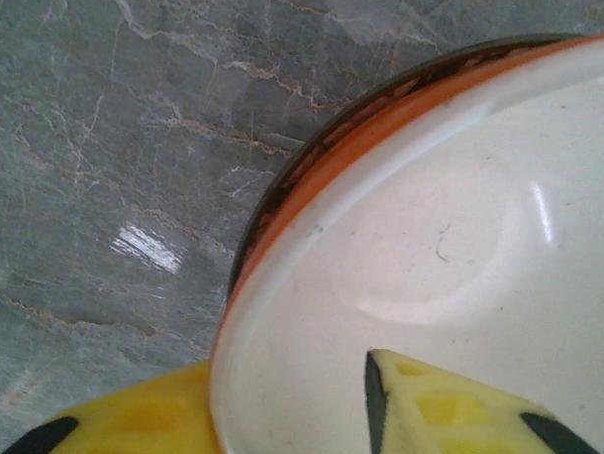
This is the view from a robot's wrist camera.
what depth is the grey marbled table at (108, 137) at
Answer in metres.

0.123 metres

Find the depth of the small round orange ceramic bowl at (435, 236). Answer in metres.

0.122 metres

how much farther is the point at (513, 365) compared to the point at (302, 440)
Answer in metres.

0.031 metres

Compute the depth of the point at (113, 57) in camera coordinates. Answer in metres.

0.113 metres

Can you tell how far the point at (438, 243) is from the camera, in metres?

0.123 metres

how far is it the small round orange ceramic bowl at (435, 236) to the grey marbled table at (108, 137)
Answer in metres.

0.108 metres

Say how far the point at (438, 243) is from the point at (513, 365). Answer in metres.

0.047 metres

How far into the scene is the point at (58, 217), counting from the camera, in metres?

0.134 metres

